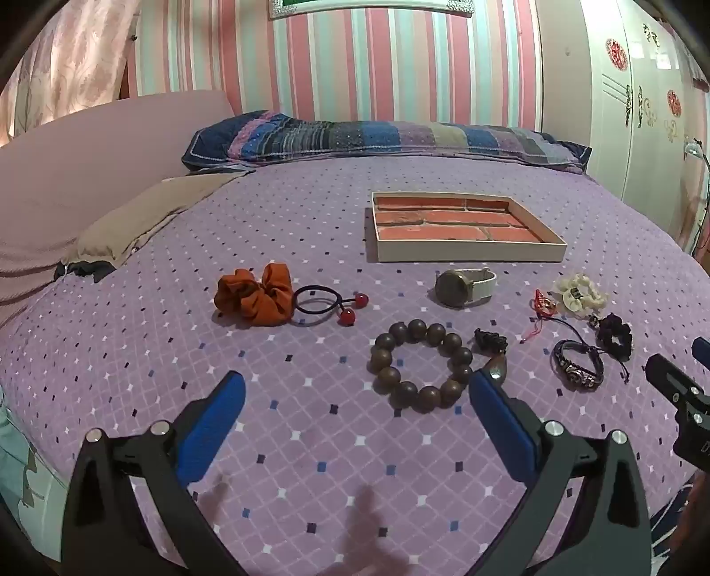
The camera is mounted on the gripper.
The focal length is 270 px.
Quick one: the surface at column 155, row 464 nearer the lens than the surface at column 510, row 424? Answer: Yes
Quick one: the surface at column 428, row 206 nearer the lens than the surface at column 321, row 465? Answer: No
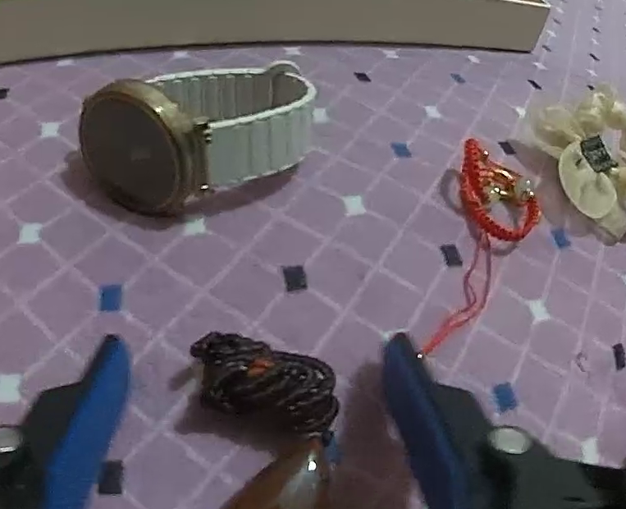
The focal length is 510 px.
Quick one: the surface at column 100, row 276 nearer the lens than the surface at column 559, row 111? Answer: Yes
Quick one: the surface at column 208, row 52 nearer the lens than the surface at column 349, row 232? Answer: No
